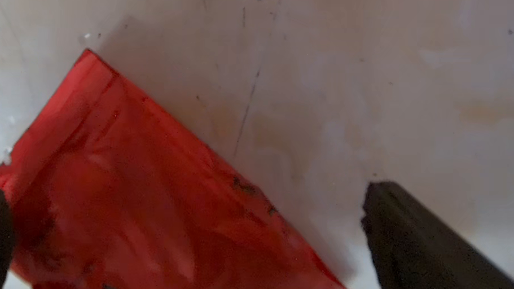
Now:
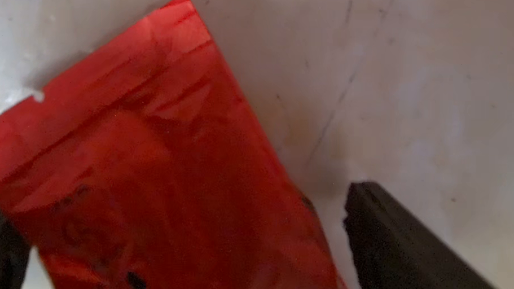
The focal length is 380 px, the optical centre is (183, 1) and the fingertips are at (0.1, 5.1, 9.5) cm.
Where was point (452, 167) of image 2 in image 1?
[367, 143]
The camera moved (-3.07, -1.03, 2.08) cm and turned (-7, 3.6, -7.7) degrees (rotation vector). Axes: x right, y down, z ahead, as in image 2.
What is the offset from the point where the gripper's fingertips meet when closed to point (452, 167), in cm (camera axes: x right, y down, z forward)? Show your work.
Match in image 1: (367, 143)
Lens distortion: small
Without the rotation = (367, 143) rotated by (7, -3.6, 7.7) degrees = (316, 109)
Parallax in x = 316 − 452 = -136 px
Pixels from centre = 316 − 183 = 133 px
Depth = (focal length × move right − pixels from centre × move ahead) ÷ parallax = (380 × (-3.07) − 133 × 2.08) ÷ (-136) = (-1166.6 − 276.64) ÷ (-136) = -1443.24 ÷ (-136) = 10.6 cm
Right of the camera ≈ 7.5 cm
Down from the camera ≈ 4.4 cm
Offset = (right, down, depth) − fingertips = (7.5, 4.4, 10.6) − (0.1, 5.1, 9.5) = (7.4, -0.7, 1.1) cm
Between the fingers? no
